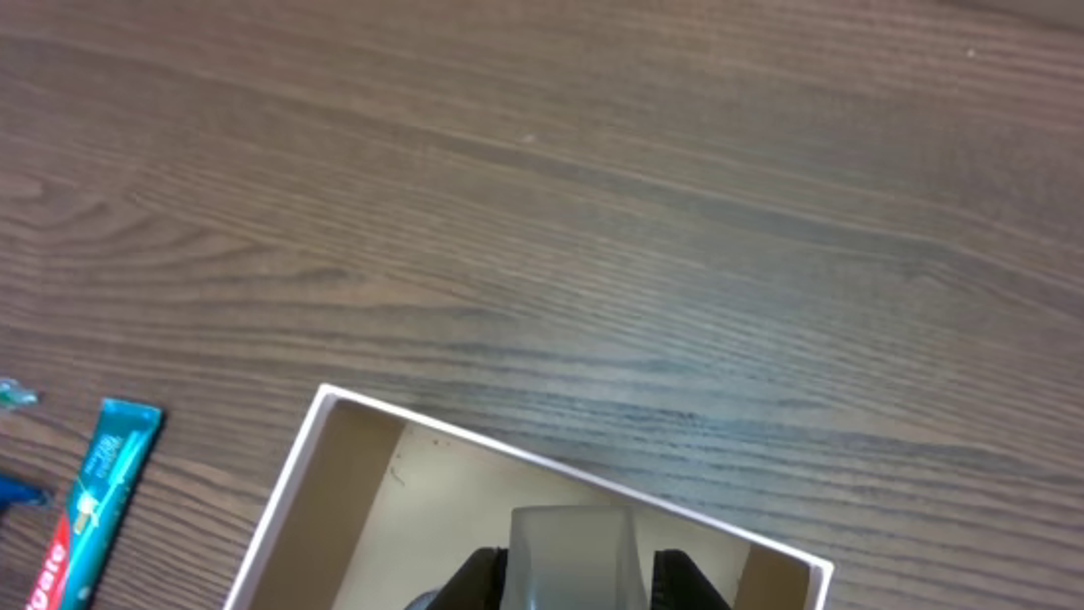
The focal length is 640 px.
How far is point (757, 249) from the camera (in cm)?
34.1
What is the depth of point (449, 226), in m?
0.349
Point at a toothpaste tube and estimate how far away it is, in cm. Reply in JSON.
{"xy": [129, 423], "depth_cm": 31.9}
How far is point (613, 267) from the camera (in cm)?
34.1
